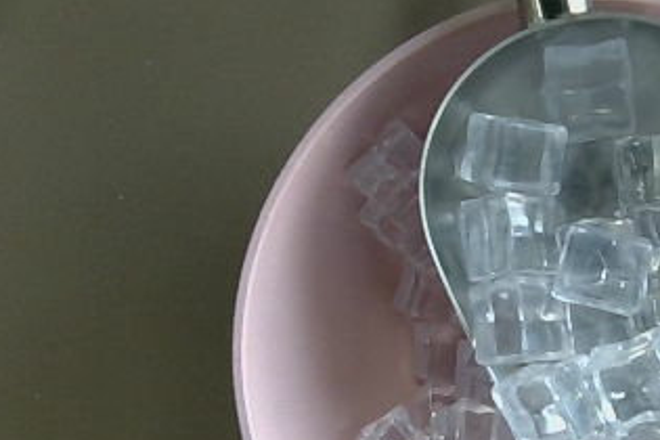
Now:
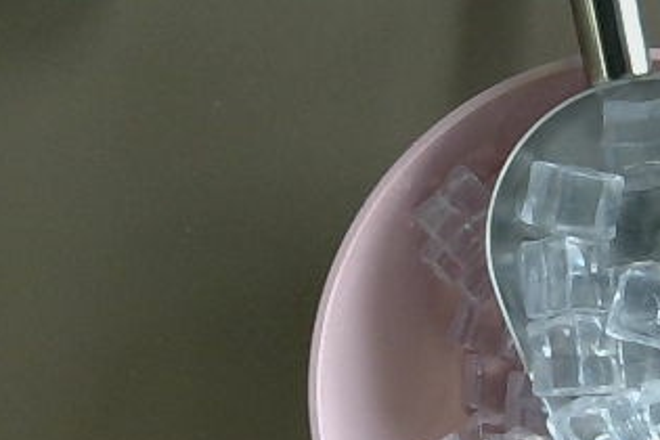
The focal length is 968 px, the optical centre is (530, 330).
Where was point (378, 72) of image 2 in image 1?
[317, 25]
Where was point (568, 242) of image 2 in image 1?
[509, 198]
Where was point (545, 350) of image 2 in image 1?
[489, 316]
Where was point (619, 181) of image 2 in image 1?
[562, 132]
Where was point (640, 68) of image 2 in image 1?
[577, 6]
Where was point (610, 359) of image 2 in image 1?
[558, 323]
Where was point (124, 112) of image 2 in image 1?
[49, 74]
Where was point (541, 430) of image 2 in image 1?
[488, 400]
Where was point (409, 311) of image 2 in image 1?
[350, 277]
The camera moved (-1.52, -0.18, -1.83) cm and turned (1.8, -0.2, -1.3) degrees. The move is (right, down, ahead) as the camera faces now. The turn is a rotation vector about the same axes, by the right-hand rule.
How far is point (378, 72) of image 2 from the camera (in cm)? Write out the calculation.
In image 1: (317, 25)
Lens distortion: small
Corrected for the turn = (317, 25) rotated by (-1.8, 0.2, 1.3) degrees = (329, 54)
Disparity in x = 329 - 378 = -49 px
Pixels from centre = 329 - 530 = -201 px
Depth = (focal length · move right - pixels from centre · move ahead) / disparity = (968 · (-1.52) - (-201) · (-1.83)) / (-49) = (-1471.36 - 367.83) / (-49) = -1839.19 / (-49) = 37.5 cm
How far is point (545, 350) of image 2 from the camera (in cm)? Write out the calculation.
In image 1: (489, 316)
Lens distortion: small
Corrected for the turn = (489, 316) rotated by (-1.8, 0.2, 1.3) degrees = (492, 346)
Disparity in x = 492 - 545 = -53 px
Pixels from centre = 492 - 530 = -38 px
Depth = (focal length · move right - pixels from centre · move ahead) / disparity = (968 · (-1.52) - (-38) · (-1.83)) / (-53) = (-1471.36 - 69.54) / (-53) = -1540.9 / (-53) = 29.1 cm
